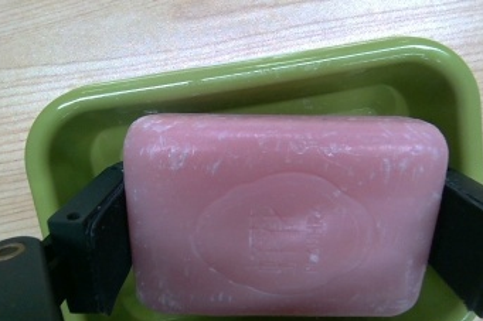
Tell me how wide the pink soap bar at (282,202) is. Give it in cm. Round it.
5
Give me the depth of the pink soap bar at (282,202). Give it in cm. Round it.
7
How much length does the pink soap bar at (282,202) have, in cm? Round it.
7
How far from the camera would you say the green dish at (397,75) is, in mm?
92
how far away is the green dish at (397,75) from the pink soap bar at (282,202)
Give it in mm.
56
